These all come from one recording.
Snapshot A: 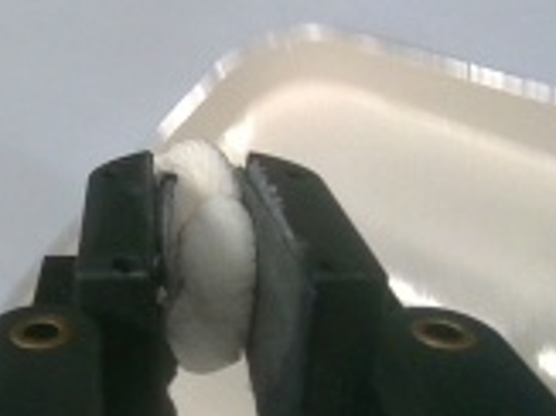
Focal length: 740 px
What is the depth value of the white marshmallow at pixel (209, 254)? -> 9.4 centimeters
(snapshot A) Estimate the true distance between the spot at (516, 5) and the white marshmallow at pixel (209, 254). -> 18.8 centimeters
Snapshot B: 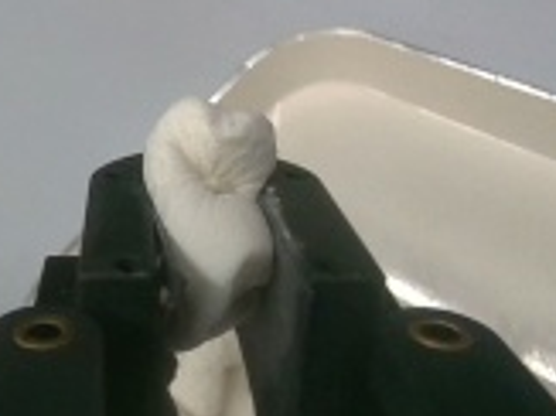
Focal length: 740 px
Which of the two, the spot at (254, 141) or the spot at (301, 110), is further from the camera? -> the spot at (301, 110)
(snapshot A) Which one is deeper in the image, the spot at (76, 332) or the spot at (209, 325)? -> the spot at (209, 325)
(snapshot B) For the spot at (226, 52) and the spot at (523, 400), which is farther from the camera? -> the spot at (226, 52)
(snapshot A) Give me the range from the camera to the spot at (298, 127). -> 24.3 centimeters
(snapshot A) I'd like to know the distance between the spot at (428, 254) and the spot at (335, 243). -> 12.6 centimeters
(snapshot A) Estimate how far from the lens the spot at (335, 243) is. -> 8.4 centimeters
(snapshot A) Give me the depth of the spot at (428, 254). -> 20.6 centimeters
